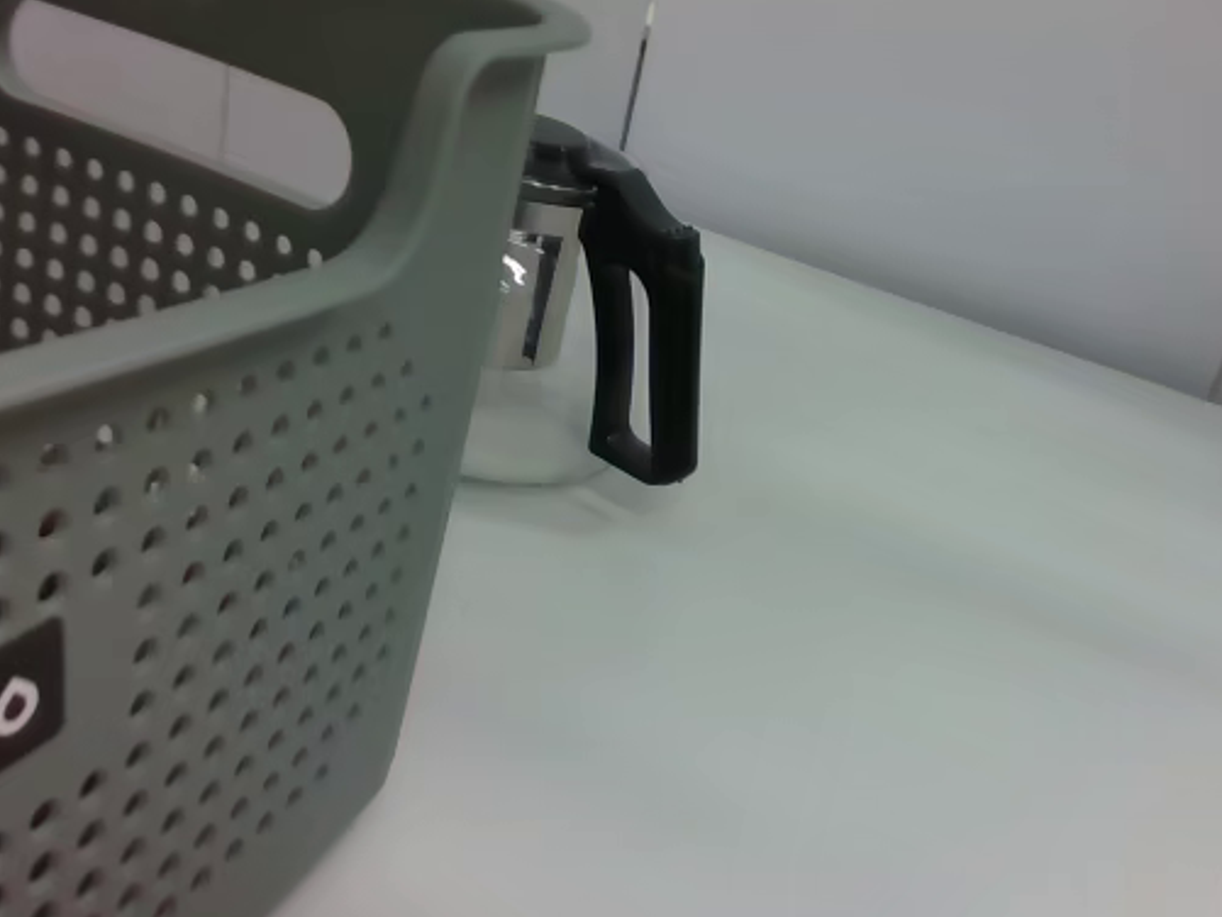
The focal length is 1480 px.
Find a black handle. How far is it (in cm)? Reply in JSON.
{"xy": [630, 235], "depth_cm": 49.7}
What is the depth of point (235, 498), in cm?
25.2
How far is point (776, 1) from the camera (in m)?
0.866
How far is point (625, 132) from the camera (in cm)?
92.4
